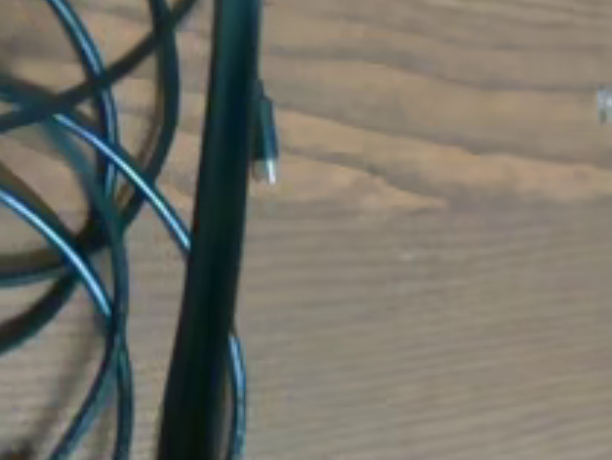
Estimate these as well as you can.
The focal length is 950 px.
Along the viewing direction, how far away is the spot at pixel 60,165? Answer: around 26.7 cm
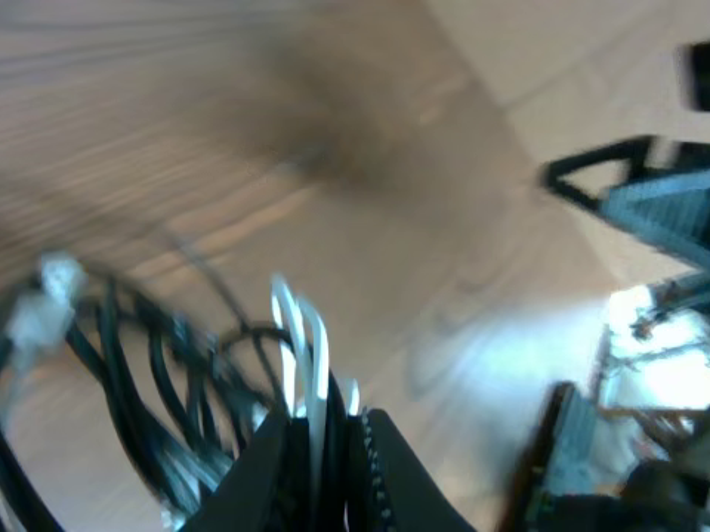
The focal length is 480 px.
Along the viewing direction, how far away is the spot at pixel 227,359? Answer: around 36.7 cm
